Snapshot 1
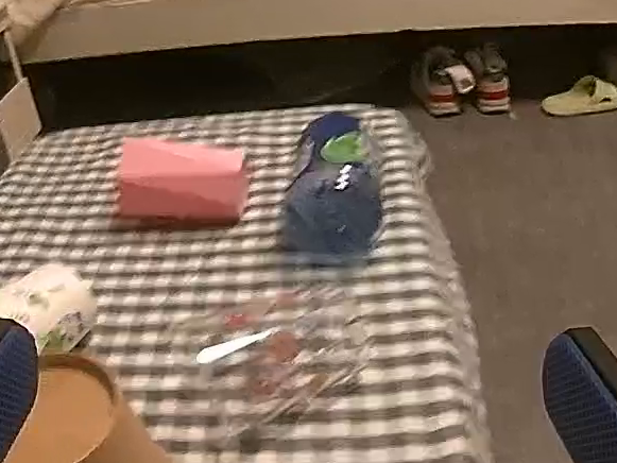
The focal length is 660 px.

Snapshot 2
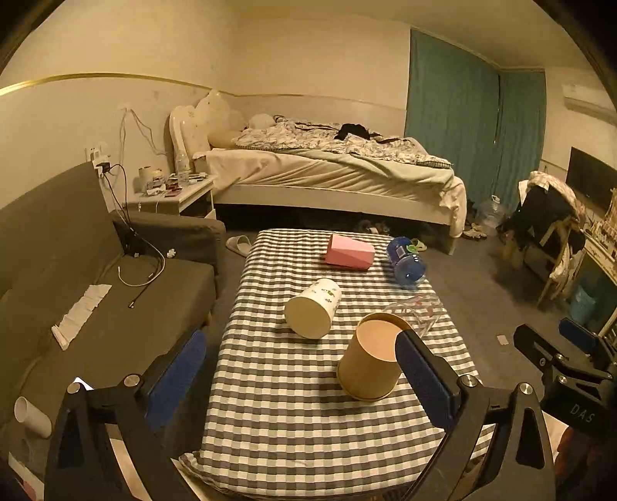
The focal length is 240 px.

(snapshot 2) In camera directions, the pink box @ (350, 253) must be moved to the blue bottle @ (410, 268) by 11.6 cm to the right, 3.1 cm down and 3.6 cm back.
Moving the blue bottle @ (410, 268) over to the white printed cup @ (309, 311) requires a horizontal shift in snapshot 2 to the left.
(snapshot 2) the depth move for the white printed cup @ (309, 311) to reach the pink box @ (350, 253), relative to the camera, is farther
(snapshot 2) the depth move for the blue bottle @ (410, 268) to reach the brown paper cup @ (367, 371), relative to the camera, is closer
